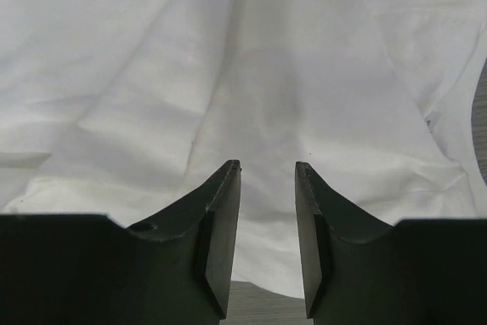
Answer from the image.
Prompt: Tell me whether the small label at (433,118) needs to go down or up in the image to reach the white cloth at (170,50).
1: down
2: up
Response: 2

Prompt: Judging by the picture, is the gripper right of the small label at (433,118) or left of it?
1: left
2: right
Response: 1

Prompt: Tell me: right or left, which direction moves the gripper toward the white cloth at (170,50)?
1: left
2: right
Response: 1

